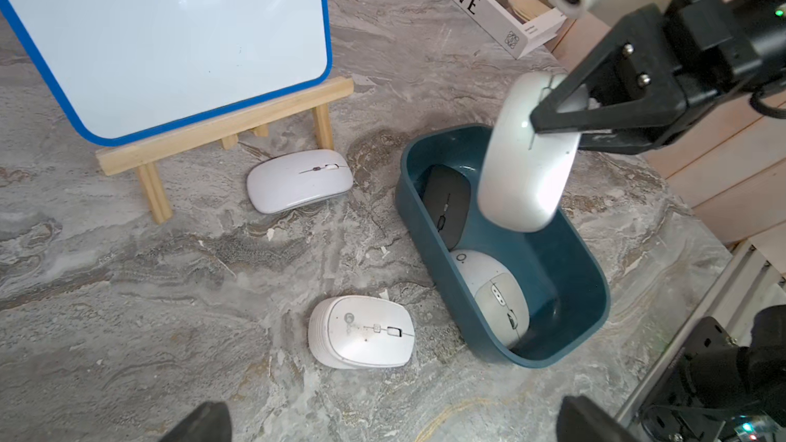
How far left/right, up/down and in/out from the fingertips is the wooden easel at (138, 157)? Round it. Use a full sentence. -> The move is 19 cm to the left, 0 cm up and 19 cm forward.
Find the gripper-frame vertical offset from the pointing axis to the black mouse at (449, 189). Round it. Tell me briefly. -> Move 8 cm down.
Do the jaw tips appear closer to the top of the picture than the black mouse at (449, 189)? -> No.
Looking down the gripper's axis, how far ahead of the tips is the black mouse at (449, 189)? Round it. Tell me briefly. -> Looks like 31 cm.
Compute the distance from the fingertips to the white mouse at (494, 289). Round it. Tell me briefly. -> 27 cm, roughly.
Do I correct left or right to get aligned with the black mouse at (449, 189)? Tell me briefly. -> Confirmed: right.
